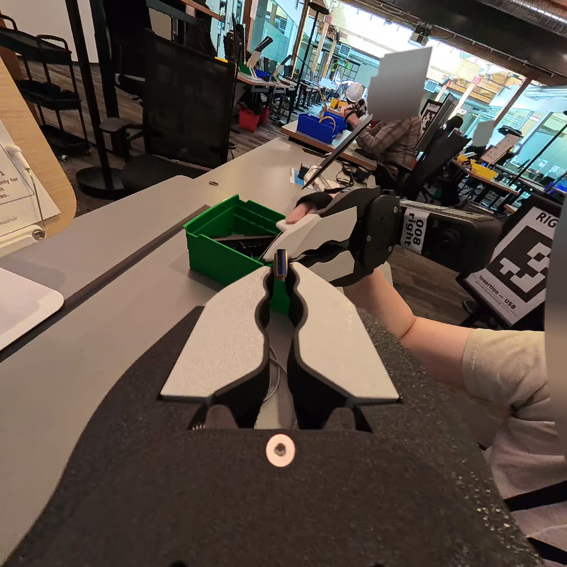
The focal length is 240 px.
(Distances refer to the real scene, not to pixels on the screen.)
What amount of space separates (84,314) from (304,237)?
37.5cm

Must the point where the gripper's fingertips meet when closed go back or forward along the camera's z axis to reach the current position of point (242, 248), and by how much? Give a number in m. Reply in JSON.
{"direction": "forward", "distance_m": 0.393}

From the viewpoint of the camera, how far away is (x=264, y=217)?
594 mm

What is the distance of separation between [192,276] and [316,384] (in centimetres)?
46.3

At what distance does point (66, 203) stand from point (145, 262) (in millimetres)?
175

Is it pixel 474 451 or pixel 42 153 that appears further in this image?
pixel 42 153

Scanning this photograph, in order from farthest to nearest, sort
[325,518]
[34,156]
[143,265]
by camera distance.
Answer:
[143,265] → [34,156] → [325,518]

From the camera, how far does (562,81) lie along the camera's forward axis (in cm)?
441.9

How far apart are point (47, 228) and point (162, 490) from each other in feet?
1.261

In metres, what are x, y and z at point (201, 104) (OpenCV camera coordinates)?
(-0.463, -1.011, 1.345)

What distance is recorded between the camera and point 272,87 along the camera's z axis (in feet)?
15.111

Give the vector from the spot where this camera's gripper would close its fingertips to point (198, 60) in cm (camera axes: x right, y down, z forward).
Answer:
(-44.5, -116.1, 110.7)

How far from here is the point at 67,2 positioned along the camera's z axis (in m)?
1.171

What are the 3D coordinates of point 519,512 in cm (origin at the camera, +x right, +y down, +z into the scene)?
(29.7, 28.8, 29.9)

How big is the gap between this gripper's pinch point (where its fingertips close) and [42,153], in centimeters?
34.8

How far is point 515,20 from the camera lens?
4016mm

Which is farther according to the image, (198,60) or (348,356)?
(198,60)

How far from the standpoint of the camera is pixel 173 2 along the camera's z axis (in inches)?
73.76

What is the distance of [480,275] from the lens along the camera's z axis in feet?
2.489

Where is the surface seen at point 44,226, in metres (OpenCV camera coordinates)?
(-0.277, -0.067, 0.276)

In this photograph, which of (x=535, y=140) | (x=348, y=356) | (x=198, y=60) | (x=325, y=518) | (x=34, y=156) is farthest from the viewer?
(x=535, y=140)

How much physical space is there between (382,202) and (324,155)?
171.7cm

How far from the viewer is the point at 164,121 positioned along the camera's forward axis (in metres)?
1.344

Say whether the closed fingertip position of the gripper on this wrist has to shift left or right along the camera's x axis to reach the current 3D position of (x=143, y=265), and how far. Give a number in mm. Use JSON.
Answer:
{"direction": "left", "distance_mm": 273}

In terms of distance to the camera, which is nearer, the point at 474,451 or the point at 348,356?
the point at 474,451

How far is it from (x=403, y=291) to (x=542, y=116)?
5.748 metres

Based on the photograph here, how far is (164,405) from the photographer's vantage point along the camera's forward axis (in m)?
0.061
